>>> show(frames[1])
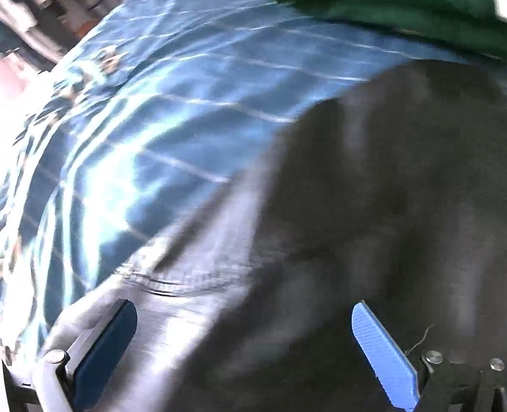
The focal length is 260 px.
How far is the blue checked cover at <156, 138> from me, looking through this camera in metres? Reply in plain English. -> About 0.216 m.
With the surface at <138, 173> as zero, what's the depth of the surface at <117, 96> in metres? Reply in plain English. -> It's 0.058 m deeper.
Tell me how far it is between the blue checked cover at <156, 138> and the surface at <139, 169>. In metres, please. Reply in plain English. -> 0.032 m
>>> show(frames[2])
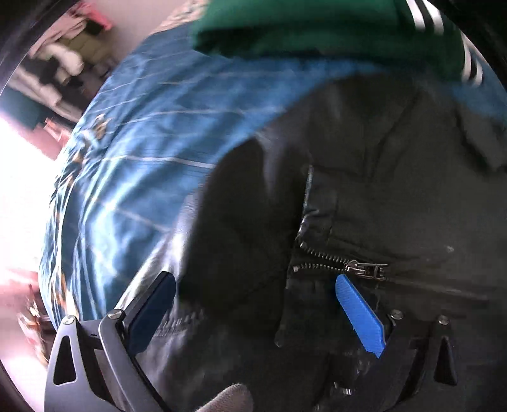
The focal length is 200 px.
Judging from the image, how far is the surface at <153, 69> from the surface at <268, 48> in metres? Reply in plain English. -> About 0.226 m apart.
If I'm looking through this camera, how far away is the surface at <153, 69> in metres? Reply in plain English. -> Somewhere near 0.244 m.
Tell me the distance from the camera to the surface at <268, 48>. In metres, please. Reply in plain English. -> It's about 0.167 m away.
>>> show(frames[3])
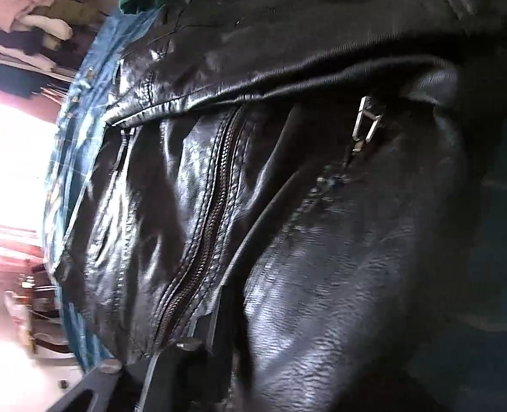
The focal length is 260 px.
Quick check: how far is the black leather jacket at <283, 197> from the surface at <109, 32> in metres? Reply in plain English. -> It's about 0.864 m.
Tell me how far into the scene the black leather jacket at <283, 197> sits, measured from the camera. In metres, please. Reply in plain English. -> Somewhere near 0.120 m.
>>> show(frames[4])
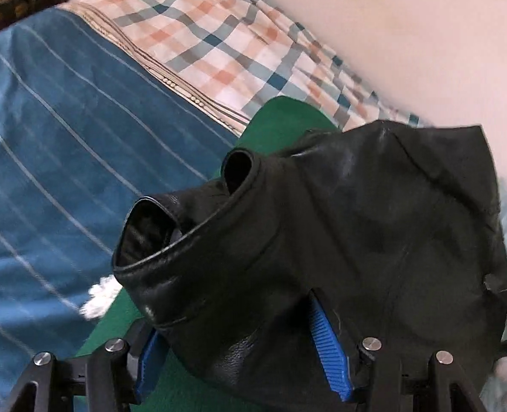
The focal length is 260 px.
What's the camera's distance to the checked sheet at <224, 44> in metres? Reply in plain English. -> Maybe 0.430 m.
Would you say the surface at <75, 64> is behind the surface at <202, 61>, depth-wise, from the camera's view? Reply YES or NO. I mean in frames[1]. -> YES
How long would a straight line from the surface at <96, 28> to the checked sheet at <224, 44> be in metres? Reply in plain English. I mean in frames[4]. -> About 0.240 m apart.
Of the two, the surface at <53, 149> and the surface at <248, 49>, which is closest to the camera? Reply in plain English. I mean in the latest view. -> The surface at <53, 149>, by the look of it.
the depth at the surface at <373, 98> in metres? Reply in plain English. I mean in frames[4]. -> Estimated at 0.622 m.
